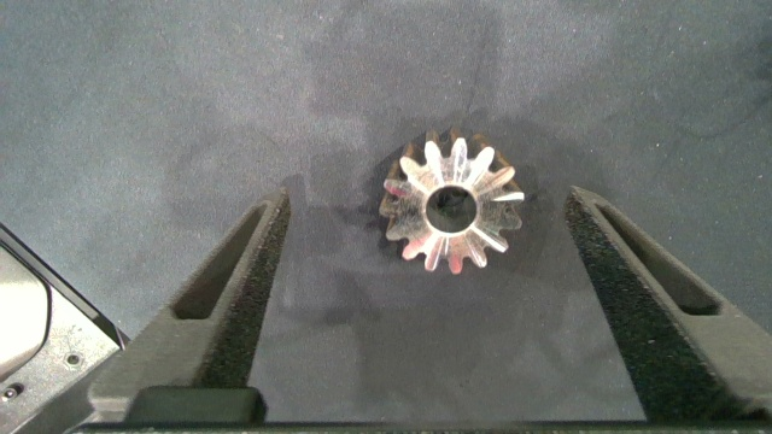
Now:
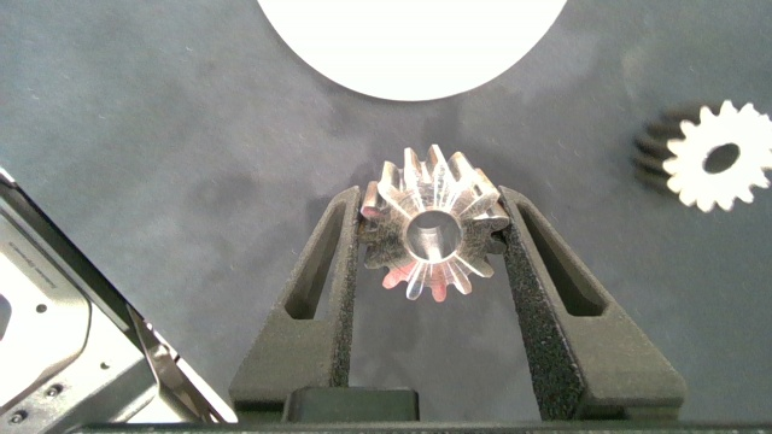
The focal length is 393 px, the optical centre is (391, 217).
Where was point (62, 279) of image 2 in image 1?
[11, 260]
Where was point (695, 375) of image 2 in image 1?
out of view
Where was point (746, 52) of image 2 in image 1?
out of view
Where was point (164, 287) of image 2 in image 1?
[111, 263]
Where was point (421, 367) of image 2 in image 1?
[456, 358]
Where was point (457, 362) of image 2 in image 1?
[505, 351]
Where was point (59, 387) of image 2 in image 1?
[19, 387]
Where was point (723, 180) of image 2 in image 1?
out of view
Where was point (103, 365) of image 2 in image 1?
[70, 359]
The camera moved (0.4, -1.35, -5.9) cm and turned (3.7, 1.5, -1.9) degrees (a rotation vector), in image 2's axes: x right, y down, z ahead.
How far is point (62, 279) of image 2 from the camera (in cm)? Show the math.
In image 1: (11, 260)
Lens distortion: small
Without the rotation = (11, 260) rotated by (-3.7, -1.5, 1.9) degrees = (-14, 274)
Parallax in x = -14 - 62 = -76 px
Pixels from centre = -14 - 391 = -405 px
Depth = (focal length · move right - pixels from centre · move ahead) / parallax = (393 · 0.4 - (-405) · (-5.9)) / (-76) = (157.2 - 2389.5) / (-76) = -2232.3 / (-76) = 29.4 cm
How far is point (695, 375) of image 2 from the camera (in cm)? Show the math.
In image 1: out of view, so can't triangulate
Depth ≈ 21.2 cm
